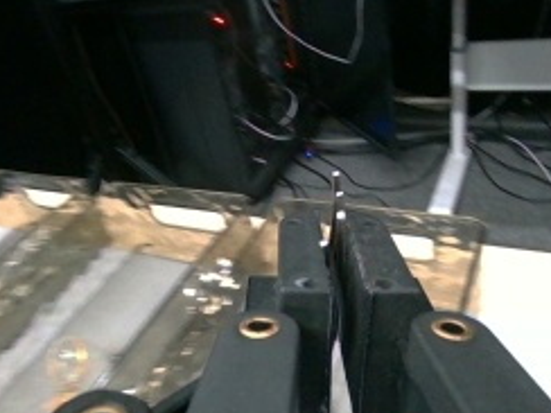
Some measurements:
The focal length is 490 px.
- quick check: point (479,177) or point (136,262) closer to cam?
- point (136,262)
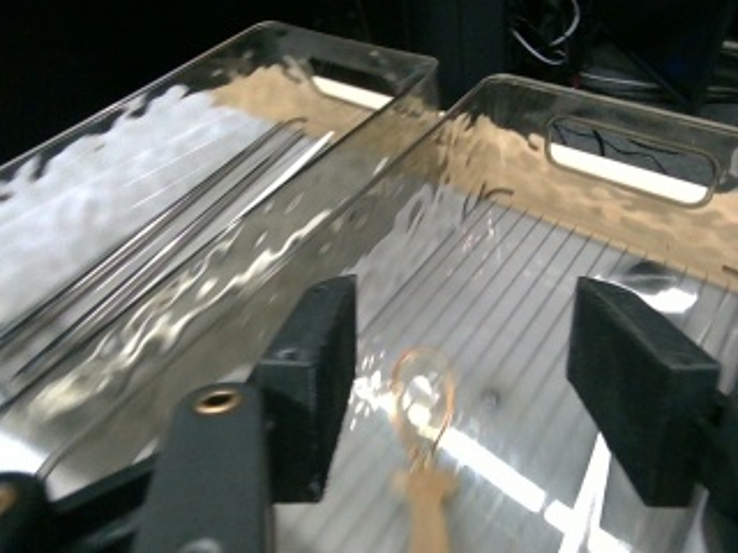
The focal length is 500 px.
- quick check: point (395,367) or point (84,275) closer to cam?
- point (395,367)
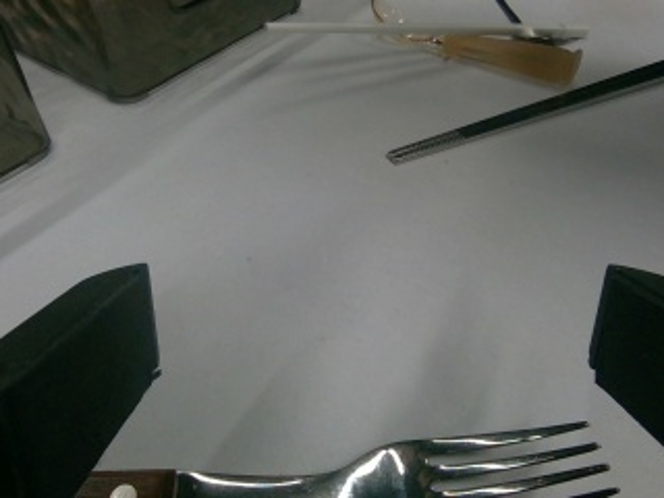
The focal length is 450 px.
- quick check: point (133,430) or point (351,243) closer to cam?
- point (133,430)
